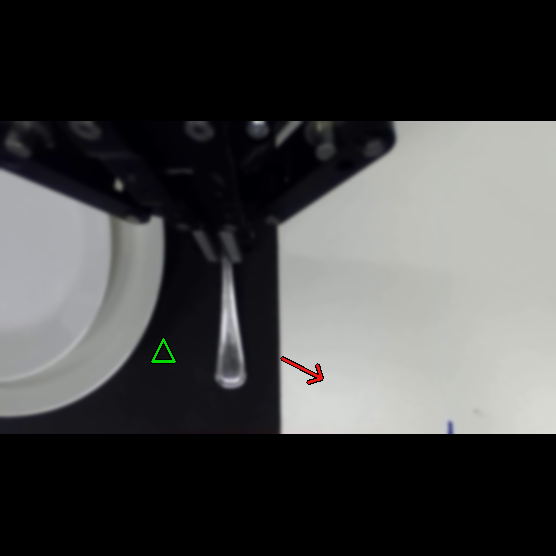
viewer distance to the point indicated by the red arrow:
18.1 cm
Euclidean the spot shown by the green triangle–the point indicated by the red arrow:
10.0 cm
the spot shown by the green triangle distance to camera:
18.8 cm
